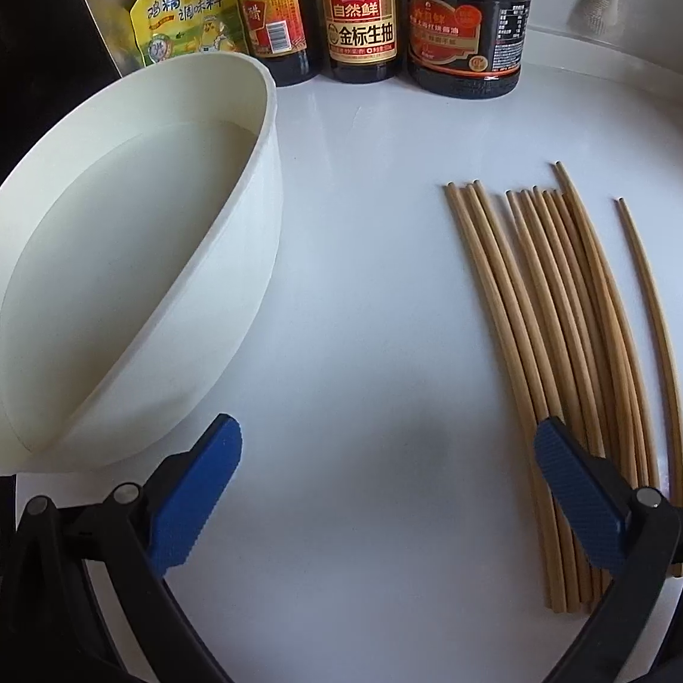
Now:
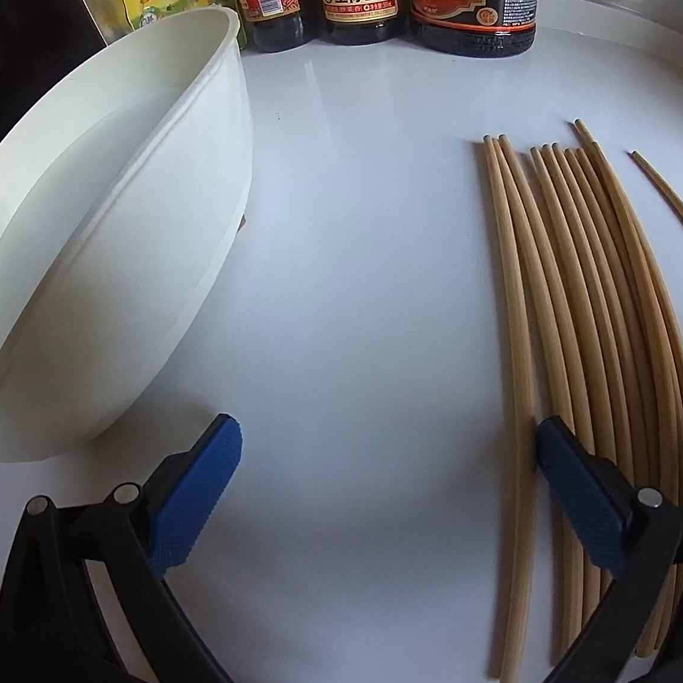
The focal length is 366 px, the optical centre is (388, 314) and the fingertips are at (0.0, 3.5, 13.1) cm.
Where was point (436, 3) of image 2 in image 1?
[433, 50]
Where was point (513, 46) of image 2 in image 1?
[500, 89]
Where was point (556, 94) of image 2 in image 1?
[537, 135]
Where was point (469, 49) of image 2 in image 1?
[461, 92]
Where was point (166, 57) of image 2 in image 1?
[188, 92]
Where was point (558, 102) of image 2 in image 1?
[541, 143]
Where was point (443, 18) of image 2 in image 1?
[439, 64]
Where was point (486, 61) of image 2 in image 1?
[475, 102]
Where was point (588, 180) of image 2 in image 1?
[563, 221]
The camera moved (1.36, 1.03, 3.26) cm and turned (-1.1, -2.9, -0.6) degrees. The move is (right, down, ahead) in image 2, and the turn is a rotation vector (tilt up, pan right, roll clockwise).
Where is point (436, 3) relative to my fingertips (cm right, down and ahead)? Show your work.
Same point in image 1: (433, 50)
Lens distortion: too large to triangulate
Estimated depth ≈ 18.3 cm
Right of the camera ≈ 3.3 cm
Down from the camera ≈ -21.5 cm
From the fingertips = (right, down, depth) - fingertips = (3.3, -21.5, 18.3) - (0.0, 3.5, 13.1) = (3.3, -25.0, 5.2) cm
Between the fingers? no
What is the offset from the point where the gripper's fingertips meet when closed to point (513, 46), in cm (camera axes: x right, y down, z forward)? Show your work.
Same point in image 1: (500, 89)
Lens distortion: too large to triangulate
Estimated depth ≈ 20.5 cm
Right of the camera ≈ 9.2 cm
Down from the camera ≈ -19.7 cm
From the fingertips = (right, down, depth) - fingertips = (9.2, -19.7, 20.5) - (0.0, 3.5, 13.1) = (9.2, -23.2, 7.4) cm
Between the fingers? no
